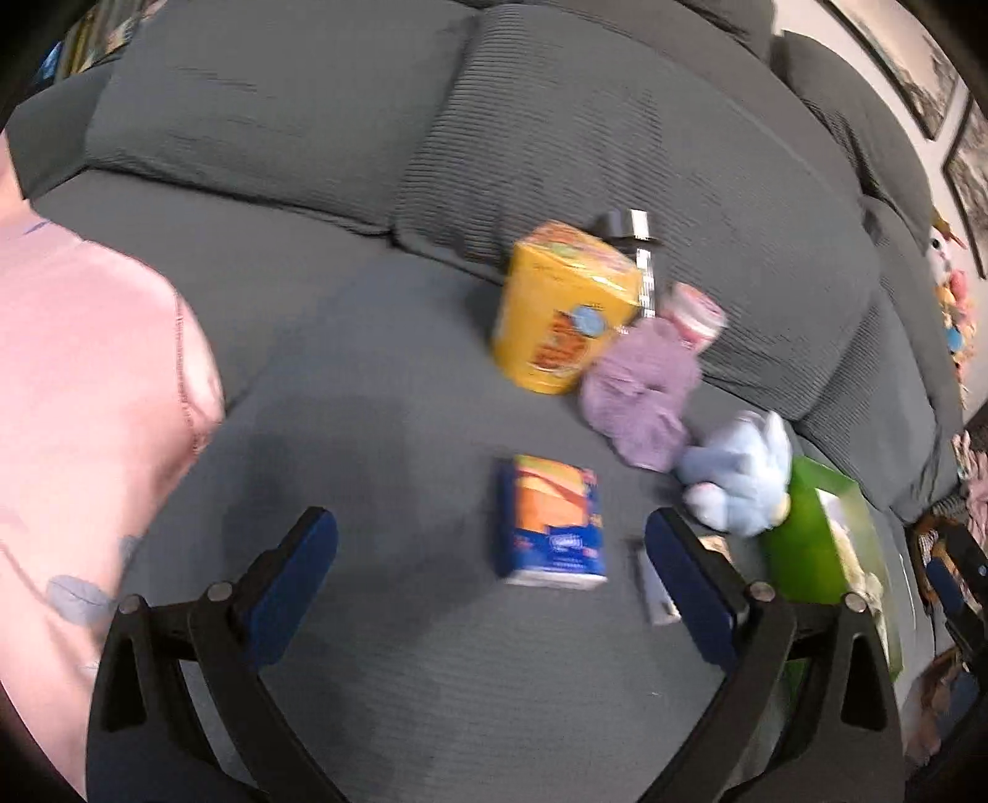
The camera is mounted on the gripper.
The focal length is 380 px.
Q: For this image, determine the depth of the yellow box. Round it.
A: about 24 centimetres
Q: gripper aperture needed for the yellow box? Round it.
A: about 9 centimetres
